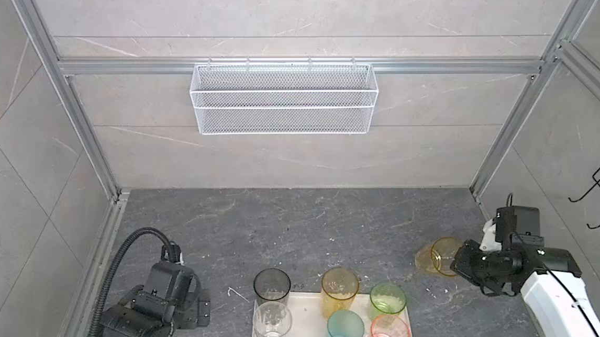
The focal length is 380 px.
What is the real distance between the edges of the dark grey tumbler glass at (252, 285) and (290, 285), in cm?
8.8
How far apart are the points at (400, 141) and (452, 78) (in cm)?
21.8
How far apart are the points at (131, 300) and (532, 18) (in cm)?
105.9
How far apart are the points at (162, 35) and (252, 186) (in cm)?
51.6
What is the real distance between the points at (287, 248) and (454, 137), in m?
0.588
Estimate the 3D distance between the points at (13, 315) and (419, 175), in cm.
115.7
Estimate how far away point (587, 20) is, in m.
0.850
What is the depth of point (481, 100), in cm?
104.1
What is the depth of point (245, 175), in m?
1.239
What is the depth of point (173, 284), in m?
0.563
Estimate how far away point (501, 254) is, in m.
0.603
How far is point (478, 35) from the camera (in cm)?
90.2
